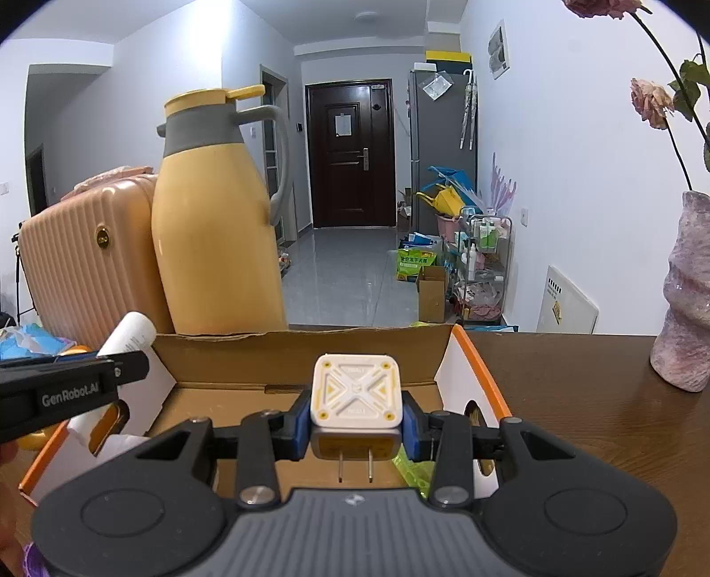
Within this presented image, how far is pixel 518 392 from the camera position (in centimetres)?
31.2

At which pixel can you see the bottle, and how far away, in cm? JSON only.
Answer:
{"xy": [129, 333], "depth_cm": 18.0}

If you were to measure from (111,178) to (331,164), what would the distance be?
4.240 m

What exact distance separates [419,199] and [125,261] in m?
2.695

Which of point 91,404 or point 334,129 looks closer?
point 91,404

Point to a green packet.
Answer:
[415,466]

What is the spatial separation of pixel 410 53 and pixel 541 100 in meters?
3.315

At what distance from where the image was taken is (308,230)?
450.4 centimetres

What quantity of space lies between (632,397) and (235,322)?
463 mm

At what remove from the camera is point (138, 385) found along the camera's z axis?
27.7 centimetres

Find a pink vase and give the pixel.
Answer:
[688, 293]

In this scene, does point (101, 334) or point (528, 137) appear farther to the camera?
point (528, 137)

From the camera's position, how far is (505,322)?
184.8 cm

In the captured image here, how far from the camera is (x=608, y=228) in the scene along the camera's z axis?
74.8cm

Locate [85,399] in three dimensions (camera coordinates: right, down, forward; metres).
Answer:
(-0.103, 0.030, 0.092)

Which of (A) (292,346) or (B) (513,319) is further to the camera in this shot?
(B) (513,319)

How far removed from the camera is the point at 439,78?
2137 mm

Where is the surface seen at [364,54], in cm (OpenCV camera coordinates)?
(11.1, -351.5, 331.7)

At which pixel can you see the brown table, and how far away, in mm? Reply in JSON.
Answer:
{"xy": [577, 400], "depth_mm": 290}

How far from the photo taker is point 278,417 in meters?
0.100

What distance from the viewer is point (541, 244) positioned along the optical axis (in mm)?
1286
